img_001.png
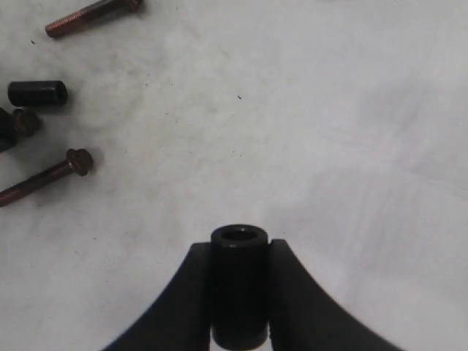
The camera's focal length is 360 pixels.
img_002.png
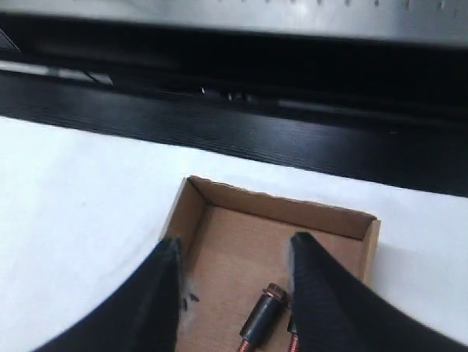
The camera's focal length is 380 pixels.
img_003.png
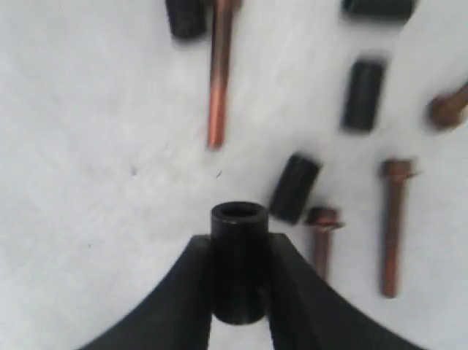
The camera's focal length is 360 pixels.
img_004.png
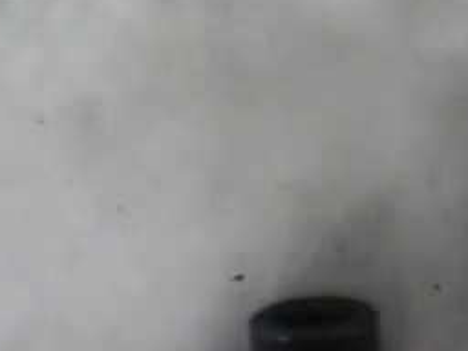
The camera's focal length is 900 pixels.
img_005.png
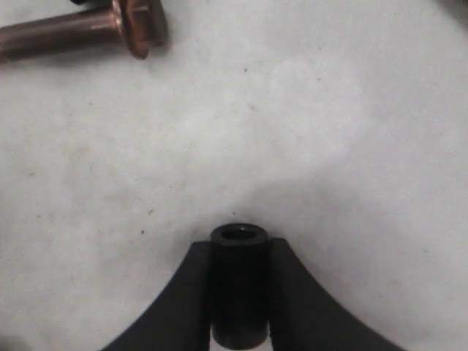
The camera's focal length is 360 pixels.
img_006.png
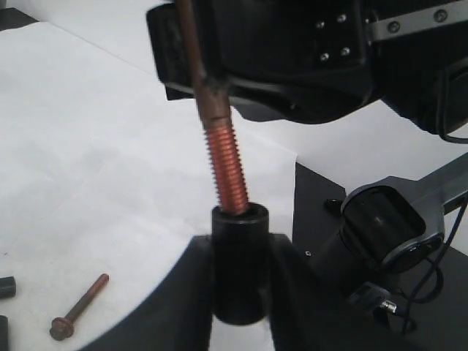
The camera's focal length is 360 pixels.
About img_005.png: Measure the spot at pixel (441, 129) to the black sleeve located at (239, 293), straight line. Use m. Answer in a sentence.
distance from the spot at pixel (441, 129) to the black sleeve located at (239, 293) is roughly 0.077 metres

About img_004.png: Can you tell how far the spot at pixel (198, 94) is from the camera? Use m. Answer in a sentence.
The spot at pixel (198, 94) appears at a camera distance of 0.130 metres.

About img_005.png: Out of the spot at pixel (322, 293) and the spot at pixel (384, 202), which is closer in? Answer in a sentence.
Measured from the camera, the closer of the spot at pixel (322, 293) and the spot at pixel (384, 202) is the spot at pixel (322, 293).

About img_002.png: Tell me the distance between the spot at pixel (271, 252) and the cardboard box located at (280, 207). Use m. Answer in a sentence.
Between the spot at pixel (271, 252) and the cardboard box located at (280, 207), the distance is 0.039 metres.

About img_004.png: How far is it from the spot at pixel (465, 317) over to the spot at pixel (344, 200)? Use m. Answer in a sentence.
A straight line from the spot at pixel (465, 317) to the spot at pixel (344, 200) would be 0.026 metres long.

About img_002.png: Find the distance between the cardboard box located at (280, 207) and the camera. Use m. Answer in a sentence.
The camera is separated from the cardboard box located at (280, 207) by 0.237 metres.

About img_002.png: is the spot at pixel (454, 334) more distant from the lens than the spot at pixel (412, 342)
yes

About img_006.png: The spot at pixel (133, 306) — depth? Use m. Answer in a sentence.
The distance between the lens and the spot at pixel (133, 306) is 0.353 metres.

